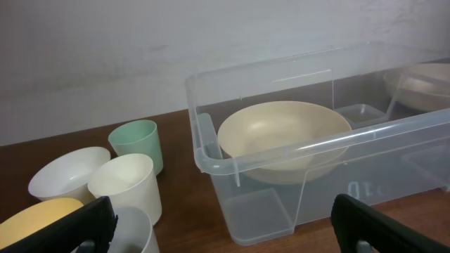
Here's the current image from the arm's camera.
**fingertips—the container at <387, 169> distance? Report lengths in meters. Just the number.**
0.237

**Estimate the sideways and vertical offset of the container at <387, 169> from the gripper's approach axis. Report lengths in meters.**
0.179 to the right, 0.080 down

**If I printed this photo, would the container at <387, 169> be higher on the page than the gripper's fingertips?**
yes

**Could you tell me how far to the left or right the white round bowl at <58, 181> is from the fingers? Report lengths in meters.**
0.292 to the left

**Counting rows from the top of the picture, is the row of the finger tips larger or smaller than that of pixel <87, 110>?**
larger

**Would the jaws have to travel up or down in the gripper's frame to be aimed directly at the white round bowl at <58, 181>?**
down

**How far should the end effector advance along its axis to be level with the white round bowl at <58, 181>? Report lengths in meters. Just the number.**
0.241

